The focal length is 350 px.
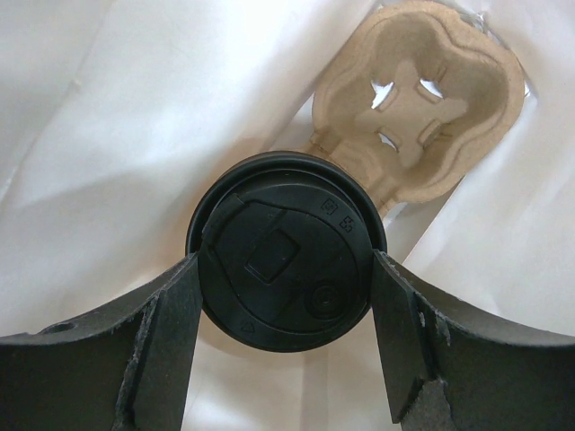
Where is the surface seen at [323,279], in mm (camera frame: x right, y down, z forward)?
(13, 26, 144)

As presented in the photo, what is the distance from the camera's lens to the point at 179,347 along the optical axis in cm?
11.0

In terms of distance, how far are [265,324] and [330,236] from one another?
0.046 meters

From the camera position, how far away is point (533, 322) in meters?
0.220

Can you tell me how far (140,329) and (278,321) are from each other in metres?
0.073

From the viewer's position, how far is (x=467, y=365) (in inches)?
2.65

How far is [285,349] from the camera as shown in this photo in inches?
5.93

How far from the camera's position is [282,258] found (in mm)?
142

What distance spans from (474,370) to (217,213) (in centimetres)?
10.0

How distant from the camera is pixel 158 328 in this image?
0.308 feet

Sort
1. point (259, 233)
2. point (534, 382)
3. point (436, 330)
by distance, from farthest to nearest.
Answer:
point (259, 233) → point (436, 330) → point (534, 382)

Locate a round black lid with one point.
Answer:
(287, 252)

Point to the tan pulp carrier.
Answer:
[422, 99]

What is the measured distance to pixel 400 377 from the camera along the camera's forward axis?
0.109 meters

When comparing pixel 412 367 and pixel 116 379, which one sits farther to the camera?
pixel 412 367

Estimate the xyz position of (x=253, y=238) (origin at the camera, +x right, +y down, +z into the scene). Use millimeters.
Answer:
(-15, 9, 139)

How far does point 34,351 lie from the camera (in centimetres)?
4.9

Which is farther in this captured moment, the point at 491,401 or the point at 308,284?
the point at 308,284

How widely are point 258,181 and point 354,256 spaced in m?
0.049
